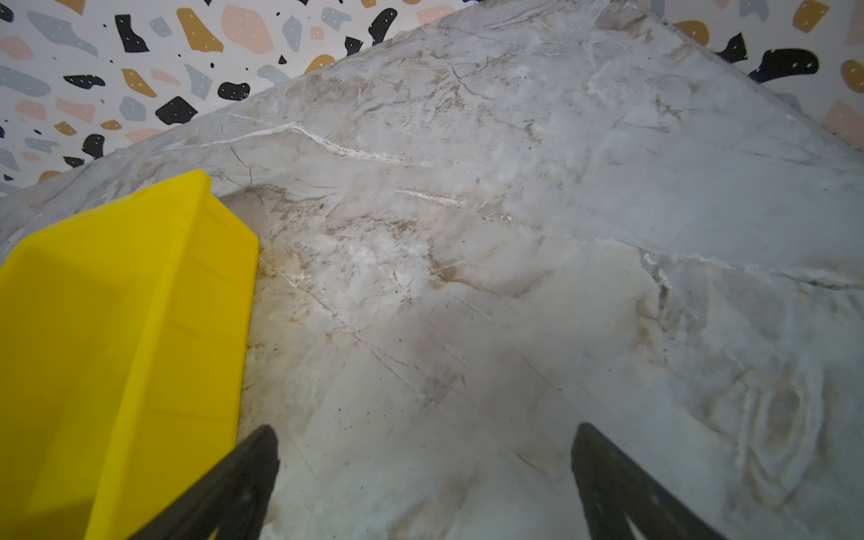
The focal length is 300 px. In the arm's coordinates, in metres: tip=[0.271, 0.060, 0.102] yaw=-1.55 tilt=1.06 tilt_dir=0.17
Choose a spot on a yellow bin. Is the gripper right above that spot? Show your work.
Yellow bin: pixel (127, 285)
Spot straight below the gripper: (465, 454)
Offset right in the image ≈ -0.313 m
Offset up in the image ≈ 0.138 m
Image right, in the arm's axes = (cos(yaw), sin(yaw)) = (cos(-1.55), sin(-1.55)) = (0.021, -1.000)
Image up, in the arm's axes = (-sin(yaw), cos(yaw)) = (1.000, 0.021)
Move = offset right * image right + offset up * image up = -0.313 * (0.021, -1.000) + 0.138 * (1.000, 0.021) = (0.131, 0.316) m
Goal = tip + move = (0.271, 0.060) + (0.131, 0.316) = (0.402, 0.376) m
Length of the move = sqrt(0.131^2 + 0.316^2) = 0.342 m
Lined up (within 0.02 m)? 0.342 >= 0.02, so no
